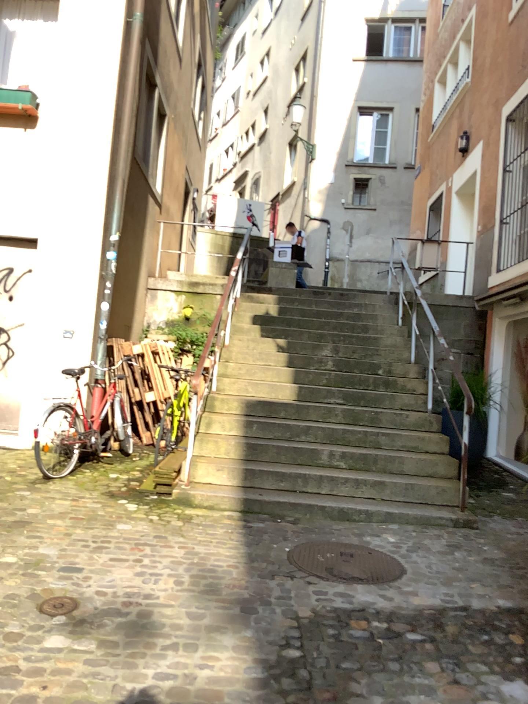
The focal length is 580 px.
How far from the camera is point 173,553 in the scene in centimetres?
349

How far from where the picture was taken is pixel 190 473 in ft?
15.8

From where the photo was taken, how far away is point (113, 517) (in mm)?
4027

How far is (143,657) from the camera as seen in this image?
2.35 metres

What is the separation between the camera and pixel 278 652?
2.48 meters

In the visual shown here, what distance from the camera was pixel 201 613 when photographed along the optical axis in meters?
2.76

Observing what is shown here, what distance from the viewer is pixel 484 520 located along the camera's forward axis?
473 centimetres

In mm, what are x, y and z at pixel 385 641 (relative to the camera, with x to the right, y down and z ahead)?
(538, 1306, 2623)

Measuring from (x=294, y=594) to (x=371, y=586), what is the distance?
0.47m

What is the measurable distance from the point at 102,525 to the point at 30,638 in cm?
141

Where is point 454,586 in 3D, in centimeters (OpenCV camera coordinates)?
(106, 133, 329)

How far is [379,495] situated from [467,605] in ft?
5.83

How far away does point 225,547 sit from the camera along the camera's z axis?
3.67 m

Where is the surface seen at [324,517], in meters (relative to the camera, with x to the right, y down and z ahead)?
(0.45, 1.28, 4.47)

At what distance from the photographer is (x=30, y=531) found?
3.65 metres
